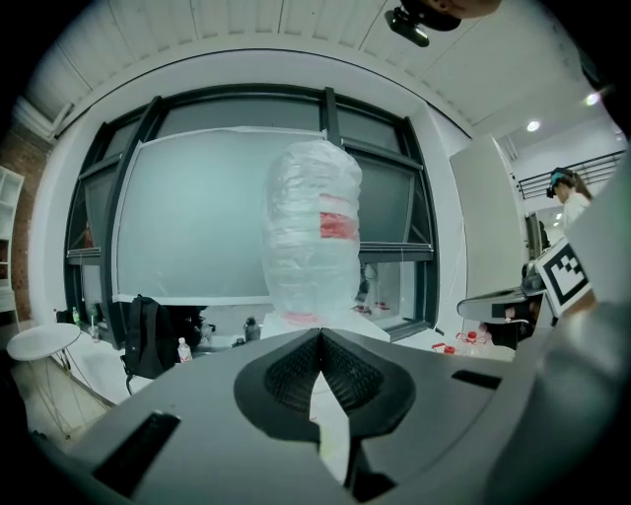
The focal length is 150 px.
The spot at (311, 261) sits 0.29 m from the camera.
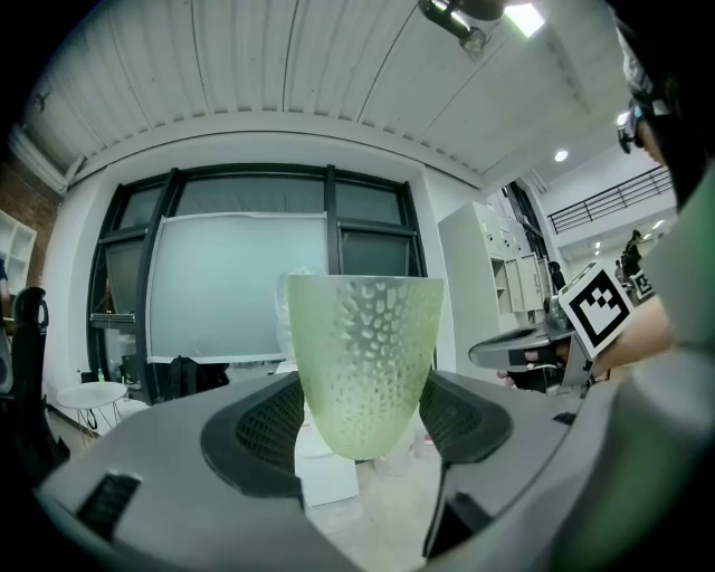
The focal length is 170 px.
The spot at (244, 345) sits 1.10 m from the camera.
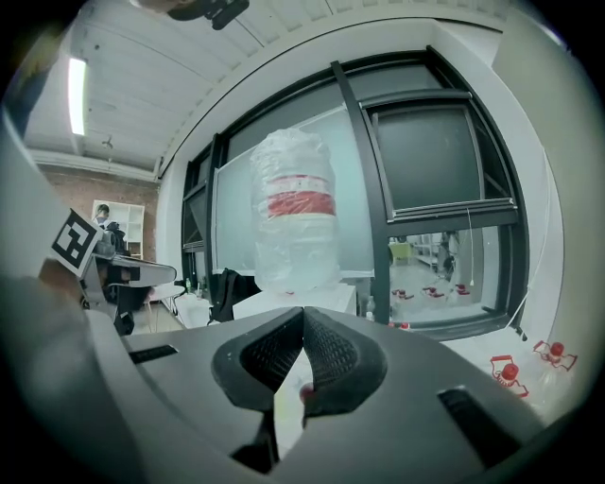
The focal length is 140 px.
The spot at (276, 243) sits 0.33 m from the camera.
